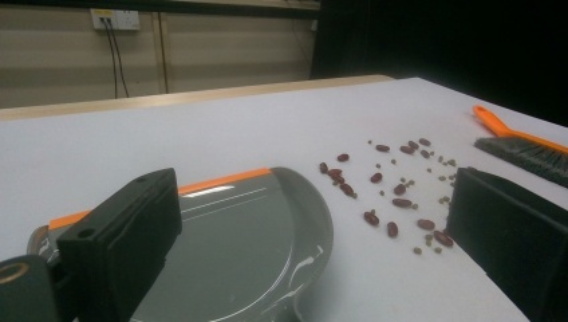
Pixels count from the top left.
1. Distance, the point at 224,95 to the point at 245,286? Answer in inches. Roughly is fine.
I'd say 16 in.
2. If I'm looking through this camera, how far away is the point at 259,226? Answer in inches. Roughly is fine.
Roughly 9 in.
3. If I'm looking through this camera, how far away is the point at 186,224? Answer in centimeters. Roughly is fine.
Maybe 21 cm.
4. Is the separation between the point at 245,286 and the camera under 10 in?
Yes
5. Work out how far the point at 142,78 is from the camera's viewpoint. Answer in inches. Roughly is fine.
Close to 53 in.
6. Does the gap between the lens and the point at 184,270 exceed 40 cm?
No
